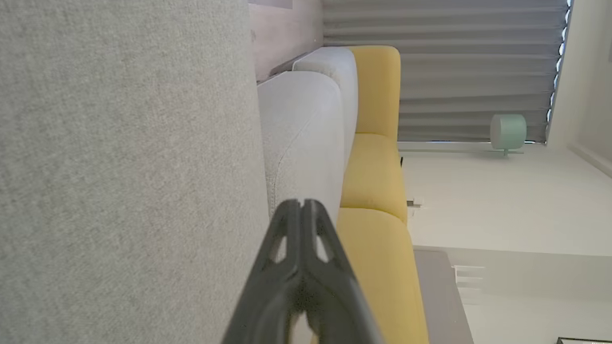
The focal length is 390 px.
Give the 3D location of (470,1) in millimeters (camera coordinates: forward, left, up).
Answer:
(3314, -1385, 1441)

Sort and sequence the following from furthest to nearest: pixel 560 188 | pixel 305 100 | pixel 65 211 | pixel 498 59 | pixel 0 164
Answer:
pixel 498 59 → pixel 560 188 → pixel 305 100 → pixel 65 211 → pixel 0 164

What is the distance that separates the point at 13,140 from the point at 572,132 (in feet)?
13.735

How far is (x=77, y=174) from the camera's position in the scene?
0.138 metres

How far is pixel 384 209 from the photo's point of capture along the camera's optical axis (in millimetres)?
1828

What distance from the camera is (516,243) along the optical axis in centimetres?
204.5

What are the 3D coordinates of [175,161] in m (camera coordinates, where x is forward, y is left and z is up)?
(0.204, 0.069, 0.006)

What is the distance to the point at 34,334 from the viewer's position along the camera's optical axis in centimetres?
12.1

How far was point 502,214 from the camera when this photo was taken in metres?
2.363

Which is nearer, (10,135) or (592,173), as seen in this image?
(10,135)

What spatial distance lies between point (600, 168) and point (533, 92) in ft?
2.870

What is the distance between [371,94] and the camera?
2.835 metres

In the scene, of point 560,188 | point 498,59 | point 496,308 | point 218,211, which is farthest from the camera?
point 498,59

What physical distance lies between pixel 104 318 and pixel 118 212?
0.140 ft

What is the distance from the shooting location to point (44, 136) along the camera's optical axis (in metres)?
0.125

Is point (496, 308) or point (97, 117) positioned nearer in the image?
point (97, 117)

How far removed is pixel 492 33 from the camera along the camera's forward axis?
3.379 m

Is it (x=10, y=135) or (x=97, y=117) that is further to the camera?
(x=97, y=117)

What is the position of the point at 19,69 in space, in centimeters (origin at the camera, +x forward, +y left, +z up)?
(11.5, 8.7, 3.1)

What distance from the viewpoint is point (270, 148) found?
679 mm

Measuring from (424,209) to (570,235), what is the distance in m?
0.781

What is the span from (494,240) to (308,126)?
5.273ft

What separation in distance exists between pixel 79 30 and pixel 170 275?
12.2 cm
